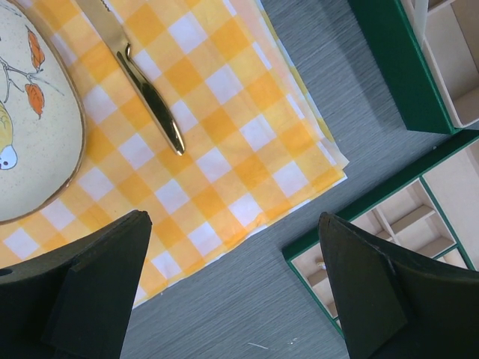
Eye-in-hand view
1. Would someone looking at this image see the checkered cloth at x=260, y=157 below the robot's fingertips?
no
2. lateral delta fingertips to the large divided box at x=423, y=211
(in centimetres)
right 18.3 centimetres
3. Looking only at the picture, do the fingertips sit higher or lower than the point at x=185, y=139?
lower
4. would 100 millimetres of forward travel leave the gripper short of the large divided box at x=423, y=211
no
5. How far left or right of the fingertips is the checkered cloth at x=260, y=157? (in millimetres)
right 23 millimetres
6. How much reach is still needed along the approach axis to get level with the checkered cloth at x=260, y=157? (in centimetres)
roughly 10.9 centimetres
